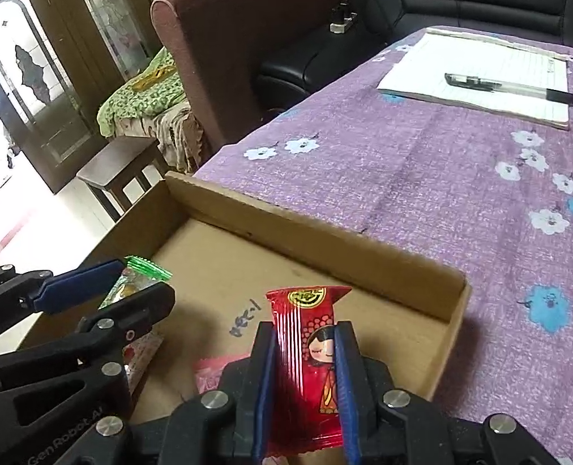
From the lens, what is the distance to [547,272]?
0.146 meters

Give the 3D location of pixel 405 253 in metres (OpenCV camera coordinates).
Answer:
(0.049, 0.009, 0.138)

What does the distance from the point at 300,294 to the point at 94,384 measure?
0.078 meters

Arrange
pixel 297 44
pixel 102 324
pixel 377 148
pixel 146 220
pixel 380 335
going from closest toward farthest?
pixel 102 324
pixel 380 335
pixel 146 220
pixel 377 148
pixel 297 44

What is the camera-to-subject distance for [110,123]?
199.8 cm

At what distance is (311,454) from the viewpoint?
126 millimetres

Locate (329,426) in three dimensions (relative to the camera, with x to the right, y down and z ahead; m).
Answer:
(0.013, 0.060, 0.095)

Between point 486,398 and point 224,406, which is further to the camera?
point 486,398

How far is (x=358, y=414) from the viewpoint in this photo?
0.070m

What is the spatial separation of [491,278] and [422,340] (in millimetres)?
51

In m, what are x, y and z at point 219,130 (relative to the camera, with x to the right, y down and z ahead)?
(-0.254, -0.381, 1.254)

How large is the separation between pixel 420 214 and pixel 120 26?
321.0 cm

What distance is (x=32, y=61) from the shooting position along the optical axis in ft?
6.416

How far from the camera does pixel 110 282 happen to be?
0.565 feet

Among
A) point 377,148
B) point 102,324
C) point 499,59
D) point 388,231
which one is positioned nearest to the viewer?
point 102,324

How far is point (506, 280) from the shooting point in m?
0.153

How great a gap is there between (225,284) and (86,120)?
119.78 inches

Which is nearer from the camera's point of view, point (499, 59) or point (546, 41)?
point (499, 59)

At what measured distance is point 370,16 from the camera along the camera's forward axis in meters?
1.184

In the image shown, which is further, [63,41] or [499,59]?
[63,41]

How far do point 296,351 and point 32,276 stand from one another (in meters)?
0.135

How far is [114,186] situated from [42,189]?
7.385 ft

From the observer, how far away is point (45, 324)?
0.182 m
